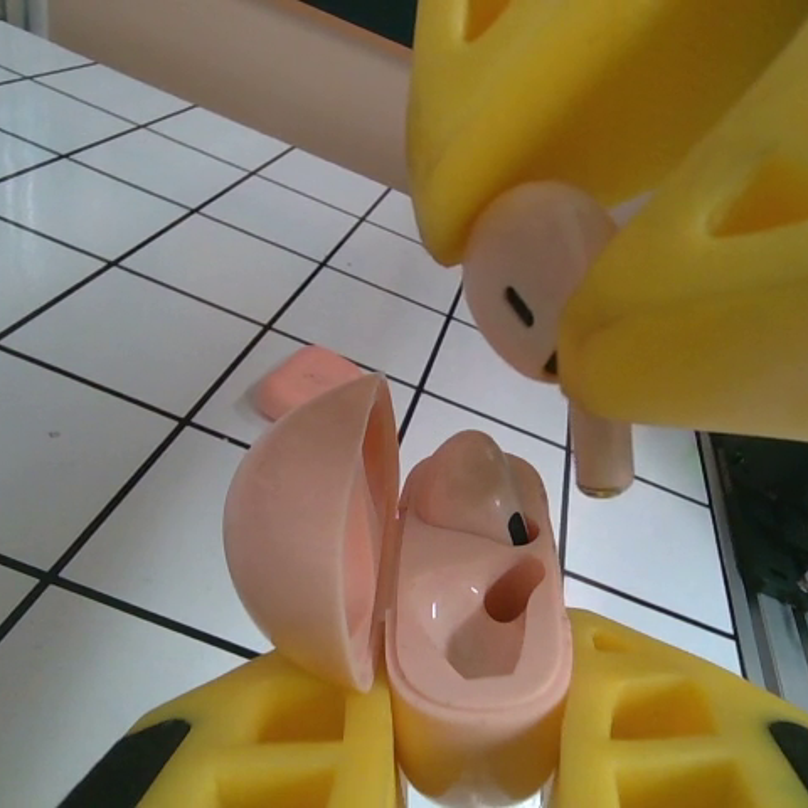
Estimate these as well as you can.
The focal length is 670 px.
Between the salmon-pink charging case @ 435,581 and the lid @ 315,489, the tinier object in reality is the lid.
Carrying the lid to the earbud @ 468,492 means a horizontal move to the right in the frame.
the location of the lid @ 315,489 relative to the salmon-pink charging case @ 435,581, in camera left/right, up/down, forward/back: 1.2 cm left, 1.2 cm up and 0.8 cm back
